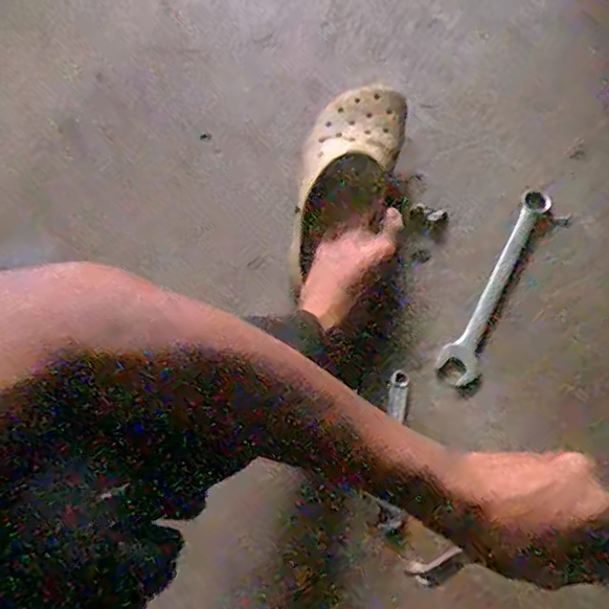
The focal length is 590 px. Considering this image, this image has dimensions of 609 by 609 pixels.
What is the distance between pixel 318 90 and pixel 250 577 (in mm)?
785

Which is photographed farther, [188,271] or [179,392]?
[188,271]

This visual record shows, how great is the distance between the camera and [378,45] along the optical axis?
32.90 inches

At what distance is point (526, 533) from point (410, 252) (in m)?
0.398

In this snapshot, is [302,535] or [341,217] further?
[341,217]

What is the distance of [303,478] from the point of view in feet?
0.940

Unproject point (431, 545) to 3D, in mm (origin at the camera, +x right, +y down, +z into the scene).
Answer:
(65, 124, 303)

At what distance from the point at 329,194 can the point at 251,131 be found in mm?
243

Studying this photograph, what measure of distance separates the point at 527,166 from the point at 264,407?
634 millimetres

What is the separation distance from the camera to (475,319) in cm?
64.0

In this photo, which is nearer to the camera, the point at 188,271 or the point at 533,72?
the point at 188,271

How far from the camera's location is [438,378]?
618 millimetres

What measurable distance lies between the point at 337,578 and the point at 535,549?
0.334 ft

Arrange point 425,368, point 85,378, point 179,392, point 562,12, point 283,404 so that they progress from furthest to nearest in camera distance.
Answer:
point 562,12, point 425,368, point 283,404, point 179,392, point 85,378

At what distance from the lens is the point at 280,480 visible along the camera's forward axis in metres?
0.283

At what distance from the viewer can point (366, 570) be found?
30.0 cm

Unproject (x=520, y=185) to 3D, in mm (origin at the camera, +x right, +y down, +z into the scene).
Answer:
(281, -154, 765)

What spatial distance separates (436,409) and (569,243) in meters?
0.248

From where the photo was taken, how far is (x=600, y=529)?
0.971ft

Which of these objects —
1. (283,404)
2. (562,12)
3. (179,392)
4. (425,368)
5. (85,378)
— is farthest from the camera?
(562,12)

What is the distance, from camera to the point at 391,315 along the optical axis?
2.023 ft

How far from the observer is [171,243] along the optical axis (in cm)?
61.0

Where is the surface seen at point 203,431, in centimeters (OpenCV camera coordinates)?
(-4.5, 5.6, 26.1)
